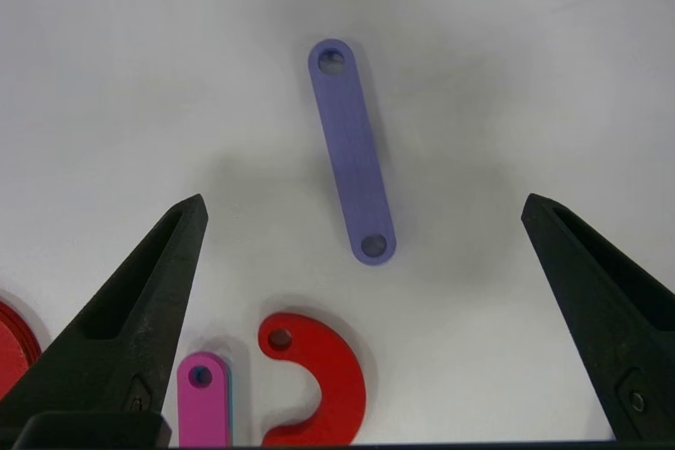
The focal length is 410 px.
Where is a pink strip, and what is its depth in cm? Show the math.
Location: (204, 405)
Edges: (177, 400), (230, 398)
Apparent span = √((230 - 177)² + (400 - 398)²) = 53 px
True span ≈ 2.1 cm
Distance from the camera = focal length · true span / apparent span = 410 · 2.1 / 53 = 16.2 cm
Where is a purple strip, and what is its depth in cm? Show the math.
Location: (351, 146)
Edges: (326, 39), (379, 264)
Apparent span = √((379 - 326)² + (264 - 39)²) = 231 px
True span ≈ 8.8 cm
Distance from the camera = focal length · true span / apparent span = 410 · 8.8 / 231 = 15.6 cm
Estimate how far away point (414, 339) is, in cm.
16.9
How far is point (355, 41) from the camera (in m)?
0.161
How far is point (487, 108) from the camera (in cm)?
16.1
